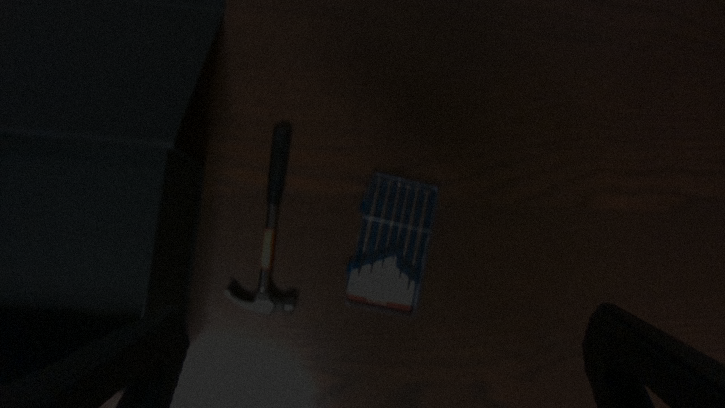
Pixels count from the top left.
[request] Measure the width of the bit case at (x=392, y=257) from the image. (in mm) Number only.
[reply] 73
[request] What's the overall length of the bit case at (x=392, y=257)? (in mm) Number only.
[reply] 134
